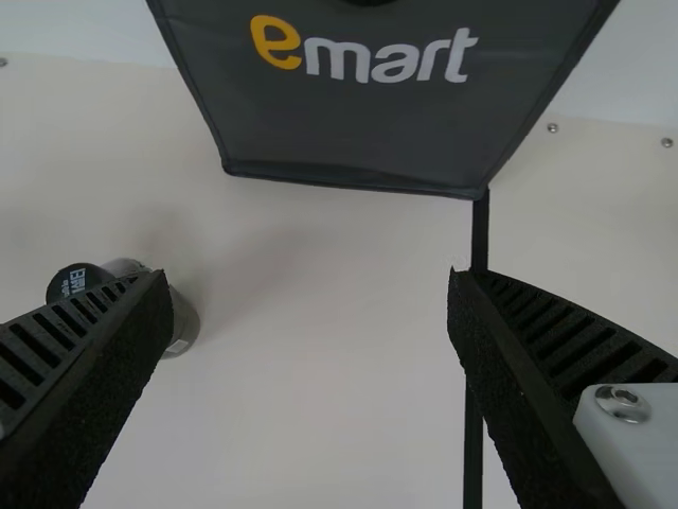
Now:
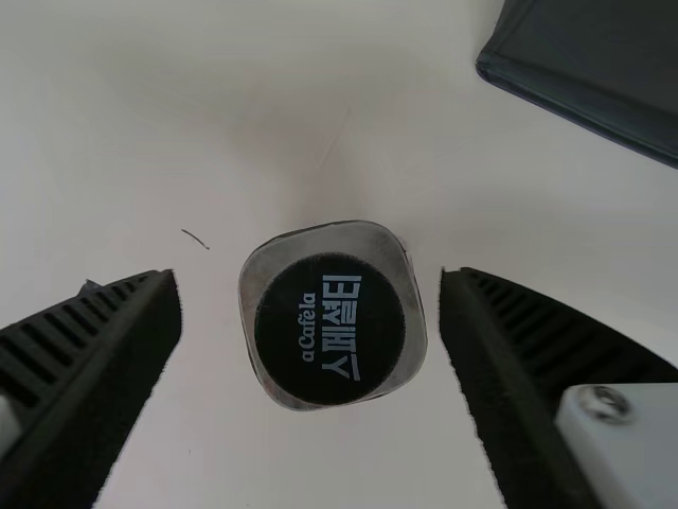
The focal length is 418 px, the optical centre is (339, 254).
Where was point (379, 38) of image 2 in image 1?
[165, 172]
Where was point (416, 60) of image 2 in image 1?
[189, 177]
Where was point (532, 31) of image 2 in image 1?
[230, 146]
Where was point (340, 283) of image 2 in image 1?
[77, 273]
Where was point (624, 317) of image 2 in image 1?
[349, 281]
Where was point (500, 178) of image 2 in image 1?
[253, 226]
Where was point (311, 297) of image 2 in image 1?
[66, 281]
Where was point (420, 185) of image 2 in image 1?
[206, 244]
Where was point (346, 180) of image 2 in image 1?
[161, 255]
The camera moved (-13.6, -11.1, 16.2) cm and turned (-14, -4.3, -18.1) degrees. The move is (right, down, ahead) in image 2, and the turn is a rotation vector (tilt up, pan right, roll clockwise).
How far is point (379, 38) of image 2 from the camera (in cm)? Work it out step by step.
Same point in image 1: (165, 172)
Lens distortion: small
Without the rotation = (165, 172) rotated by (14, 4.3, 18.1) degrees = (238, 13)
Disparity in x = 238 - 379 = -141 px
Pixels from centre = 238 - 339 = -101 px
Depth = (focal length * move right - pixels from centre * move ahead) / disparity = (418 * (-13.6) - (-101) * 16.2) / (-141) = (-5684.8 - (-1636.2)) / (-141) = -4048.6 / (-141) = 28.7 cm
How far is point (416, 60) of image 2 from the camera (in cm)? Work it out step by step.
Same point in image 1: (189, 177)
Lens distortion: small
Without the rotation = (189, 177) rotated by (14, 4.3, 18.1) degrees = (261, 26)
Disparity in x = 261 - 416 = -155 px
Pixels from centre = 261 - 339 = -78 px
Depth = (focal length * move right - pixels from centre * move ahead) / disparity = (418 * (-13.6) - (-78) * 16.2) / (-155) = (-5684.8 - (-1263.6)) / (-155) = -4421.2 / (-155) = 28.5 cm
